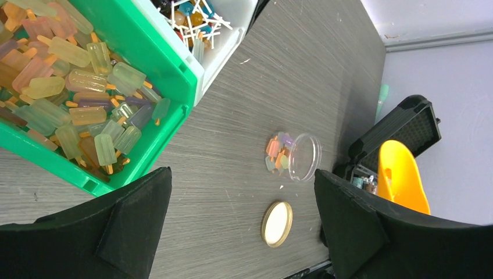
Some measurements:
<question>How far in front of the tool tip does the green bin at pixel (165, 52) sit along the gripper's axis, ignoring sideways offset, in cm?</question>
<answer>9.6</answer>
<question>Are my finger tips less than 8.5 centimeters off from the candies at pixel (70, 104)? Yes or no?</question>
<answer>no</answer>
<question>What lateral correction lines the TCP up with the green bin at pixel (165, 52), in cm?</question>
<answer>left by 6.1</answer>
